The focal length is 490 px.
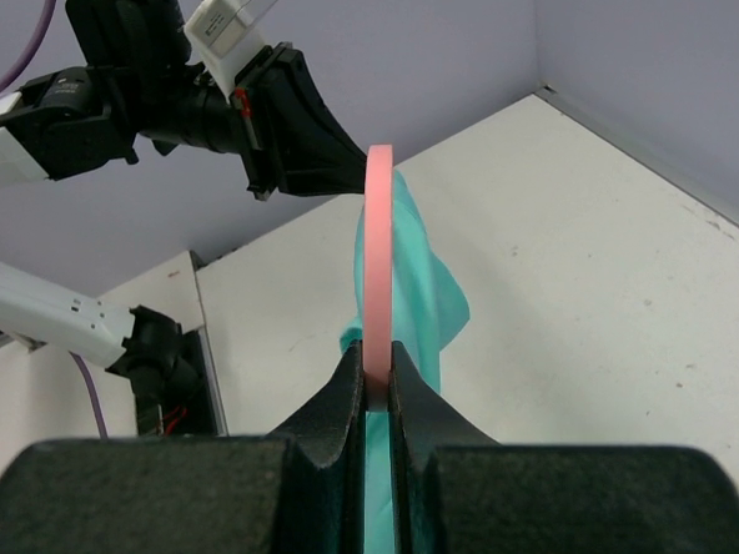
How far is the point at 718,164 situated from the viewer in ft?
2.075

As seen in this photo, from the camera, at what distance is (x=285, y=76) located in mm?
340

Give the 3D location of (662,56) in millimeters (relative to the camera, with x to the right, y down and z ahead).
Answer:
(390, -294, 636)

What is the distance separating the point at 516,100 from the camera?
958 mm

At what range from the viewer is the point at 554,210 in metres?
0.718

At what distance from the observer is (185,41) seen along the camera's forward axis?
1.192ft

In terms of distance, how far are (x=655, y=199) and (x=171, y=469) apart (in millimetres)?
774

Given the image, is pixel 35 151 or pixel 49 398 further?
pixel 49 398

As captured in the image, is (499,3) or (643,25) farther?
(499,3)

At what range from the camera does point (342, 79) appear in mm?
806

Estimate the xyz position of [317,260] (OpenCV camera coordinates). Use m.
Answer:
(-0.084, -0.028, 0.806)

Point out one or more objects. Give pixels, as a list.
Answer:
- pink hanger (380, 260)
- t-shirt (417, 285)

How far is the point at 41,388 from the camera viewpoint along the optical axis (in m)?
0.807

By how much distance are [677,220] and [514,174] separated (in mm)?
248

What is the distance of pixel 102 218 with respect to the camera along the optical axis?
0.814 meters

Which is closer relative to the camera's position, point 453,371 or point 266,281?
point 453,371

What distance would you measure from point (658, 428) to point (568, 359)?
116mm

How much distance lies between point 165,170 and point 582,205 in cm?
65.0
